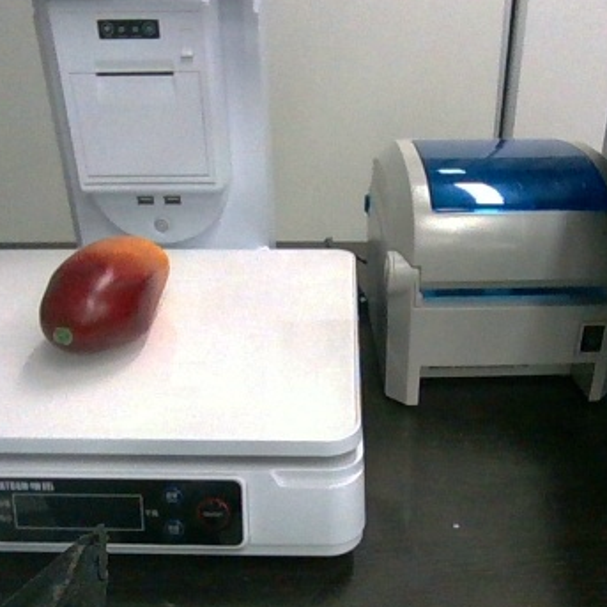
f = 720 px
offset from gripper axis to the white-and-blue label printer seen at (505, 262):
right: 109 mm, then down: 97 mm
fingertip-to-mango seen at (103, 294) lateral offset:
left: 137 mm
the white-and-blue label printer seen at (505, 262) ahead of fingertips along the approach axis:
392 mm
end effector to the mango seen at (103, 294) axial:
299 mm
